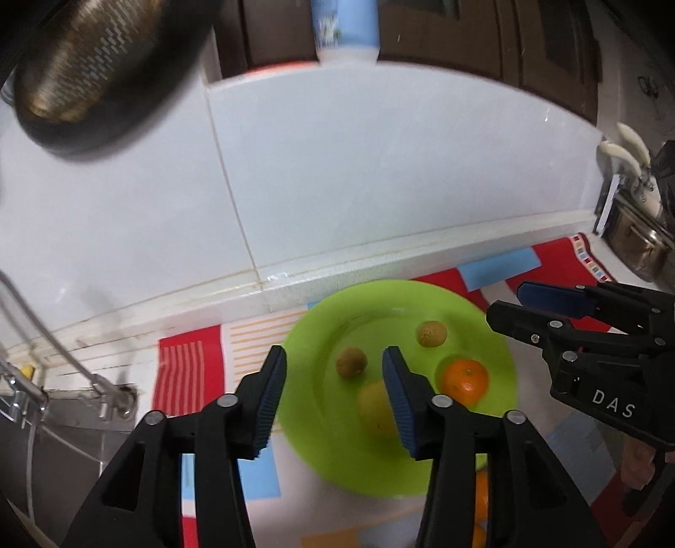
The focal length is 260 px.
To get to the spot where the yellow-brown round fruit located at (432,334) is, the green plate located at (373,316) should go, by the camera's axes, 4.9 cm right, 1.2 cm down and 4.1 cm back.
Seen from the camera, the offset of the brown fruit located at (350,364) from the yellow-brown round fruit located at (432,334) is 7.7 cm left, 2.2 cm down and 1.1 cm back.
